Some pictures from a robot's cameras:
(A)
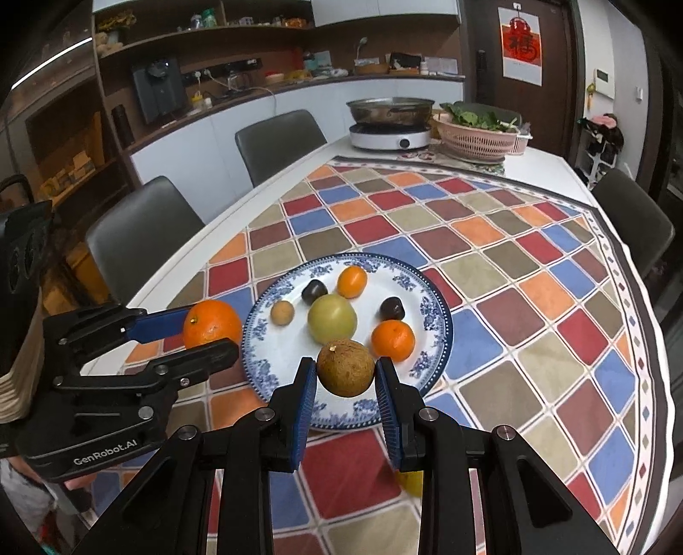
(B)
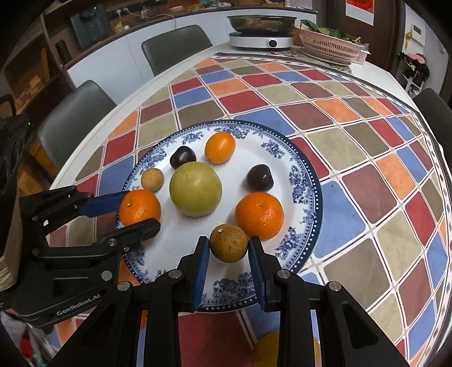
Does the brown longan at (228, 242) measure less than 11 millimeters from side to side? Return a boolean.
False
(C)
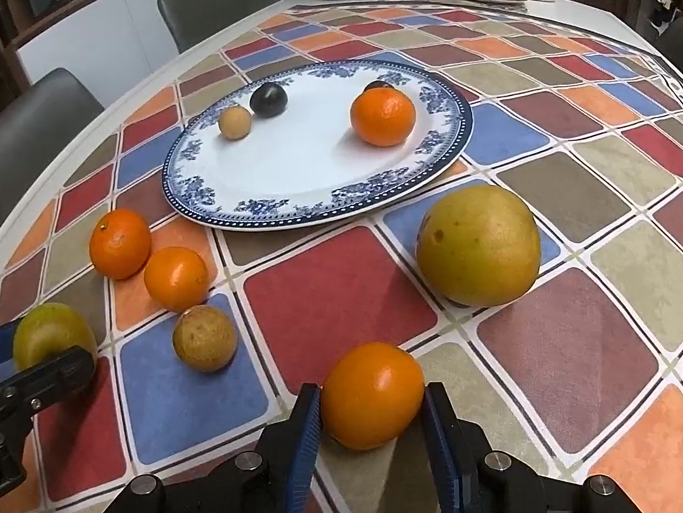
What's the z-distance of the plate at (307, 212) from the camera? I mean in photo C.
I'd estimate 169 millimeters.
